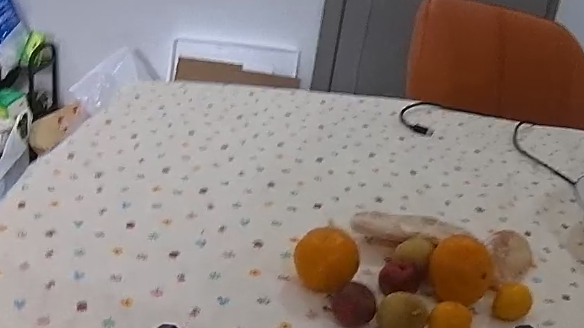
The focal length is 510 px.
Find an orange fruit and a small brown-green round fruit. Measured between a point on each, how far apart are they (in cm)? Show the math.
Orange fruit: at (327, 257), depth ≈ 28.9 cm
Small brown-green round fruit: at (400, 316), depth ≈ 26.9 cm
Difference across the image ≈ 4.9 cm
Depth difference = 28.9 - 26.9 = 2.0 cm
Straight-line distance = sqrt(difference across the image^2 + depth difference^2) = sqrt(4.9^2 + 2.0^2) = 5.3 cm
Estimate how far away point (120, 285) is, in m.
0.27
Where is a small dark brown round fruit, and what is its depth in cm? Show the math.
Pixel: (354, 303)
Edge pixels: (333, 315), (373, 295)
Size in pixels = sqrt((373 - 333)^2 + (315 - 295)^2) = 45 px
Real size ≈ 2.4 cm
Depth = focal length * real size / size in pixels = 510 * 2.4 / 45 = 27.2 cm
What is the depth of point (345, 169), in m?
0.46
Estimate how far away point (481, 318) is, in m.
0.30
